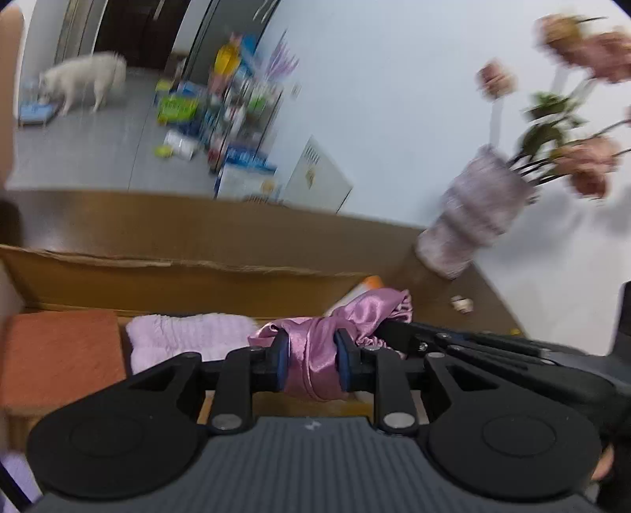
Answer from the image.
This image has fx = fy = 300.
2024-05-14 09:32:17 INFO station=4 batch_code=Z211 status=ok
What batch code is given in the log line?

The batch code is Z211.

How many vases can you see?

I can see one vase.

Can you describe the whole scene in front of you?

My black gripper is holding a shiny pinkish-purple piece of fabric over an open cardboard box with other soft items in it. Beyond the box, a textured vase of dusty pink flowers stands on a brown surface against a pale wall. In the background, a white animal stands on a tiled floor near a cluttered pile of colourful items.

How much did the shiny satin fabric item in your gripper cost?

I can't tell what it cost from the photo.

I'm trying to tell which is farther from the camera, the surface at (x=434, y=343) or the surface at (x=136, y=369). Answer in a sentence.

The surface at (x=136, y=369) is the more distant one.

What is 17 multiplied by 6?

17 multiplied by 6 is 102.

